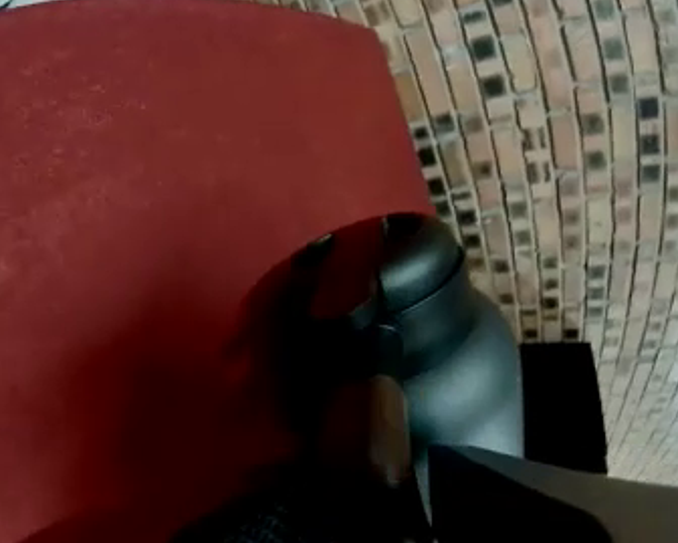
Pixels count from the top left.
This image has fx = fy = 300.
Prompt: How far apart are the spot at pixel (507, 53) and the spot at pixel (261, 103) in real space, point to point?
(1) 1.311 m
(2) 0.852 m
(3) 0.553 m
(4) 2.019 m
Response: 3

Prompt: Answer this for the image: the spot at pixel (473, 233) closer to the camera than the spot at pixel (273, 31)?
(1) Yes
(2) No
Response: 2

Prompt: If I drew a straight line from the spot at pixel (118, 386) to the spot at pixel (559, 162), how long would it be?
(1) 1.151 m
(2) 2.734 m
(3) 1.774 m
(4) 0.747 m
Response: 4

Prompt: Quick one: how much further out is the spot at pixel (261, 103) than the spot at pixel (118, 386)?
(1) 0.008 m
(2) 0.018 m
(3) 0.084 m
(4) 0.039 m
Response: 3

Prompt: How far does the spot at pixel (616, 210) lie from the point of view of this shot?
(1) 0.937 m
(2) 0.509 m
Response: 2

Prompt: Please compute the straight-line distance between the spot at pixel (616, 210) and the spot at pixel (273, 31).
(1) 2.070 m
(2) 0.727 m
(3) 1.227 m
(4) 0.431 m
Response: 2

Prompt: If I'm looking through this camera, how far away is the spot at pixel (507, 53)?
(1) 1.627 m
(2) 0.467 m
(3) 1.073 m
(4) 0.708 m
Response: 2

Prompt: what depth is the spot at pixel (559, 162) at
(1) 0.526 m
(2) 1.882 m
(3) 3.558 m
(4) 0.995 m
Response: 1

